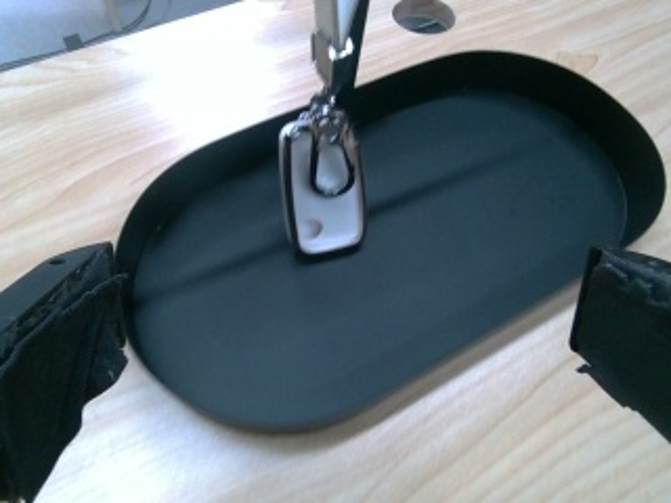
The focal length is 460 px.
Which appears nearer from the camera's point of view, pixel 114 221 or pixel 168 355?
pixel 168 355

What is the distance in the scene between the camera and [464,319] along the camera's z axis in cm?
23.1

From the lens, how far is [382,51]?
1.112 feet

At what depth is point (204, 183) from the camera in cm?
24.7

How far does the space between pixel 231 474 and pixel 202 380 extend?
0.139ft

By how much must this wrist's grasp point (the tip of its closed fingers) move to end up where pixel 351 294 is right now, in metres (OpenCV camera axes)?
(0.007, 0.014, 0.118)

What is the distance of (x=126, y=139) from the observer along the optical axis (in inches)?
10.87

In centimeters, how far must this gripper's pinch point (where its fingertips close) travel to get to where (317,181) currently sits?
10.9

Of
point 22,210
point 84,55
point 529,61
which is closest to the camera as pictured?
point 22,210

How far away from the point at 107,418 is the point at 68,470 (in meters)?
0.025

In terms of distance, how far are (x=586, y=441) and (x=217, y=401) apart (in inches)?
6.43

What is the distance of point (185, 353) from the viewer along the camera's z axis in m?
0.209

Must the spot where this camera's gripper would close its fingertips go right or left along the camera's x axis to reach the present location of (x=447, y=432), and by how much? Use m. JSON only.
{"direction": "right", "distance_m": 0.048}

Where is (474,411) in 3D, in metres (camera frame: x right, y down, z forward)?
(0.062, 0.072, 0.209)

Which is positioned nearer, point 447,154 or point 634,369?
point 634,369

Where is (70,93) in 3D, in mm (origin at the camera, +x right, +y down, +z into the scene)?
(-180, -107, 294)

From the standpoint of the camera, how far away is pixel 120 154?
0.886 ft

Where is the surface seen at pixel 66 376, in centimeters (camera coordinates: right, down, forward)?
(-4.2, 1.9, 6.7)

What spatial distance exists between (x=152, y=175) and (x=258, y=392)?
0.478ft

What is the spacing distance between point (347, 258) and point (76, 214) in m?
0.154

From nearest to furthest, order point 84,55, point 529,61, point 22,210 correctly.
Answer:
point 22,210
point 529,61
point 84,55

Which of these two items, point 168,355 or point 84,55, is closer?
point 168,355

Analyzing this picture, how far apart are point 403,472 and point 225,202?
0.533 ft

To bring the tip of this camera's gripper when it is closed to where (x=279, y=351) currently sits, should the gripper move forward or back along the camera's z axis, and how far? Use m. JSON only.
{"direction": "forward", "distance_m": 0.100}

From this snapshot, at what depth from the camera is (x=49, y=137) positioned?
27.3 cm

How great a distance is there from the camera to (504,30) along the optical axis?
36.2 centimetres

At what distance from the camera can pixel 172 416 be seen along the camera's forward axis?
0.196 m
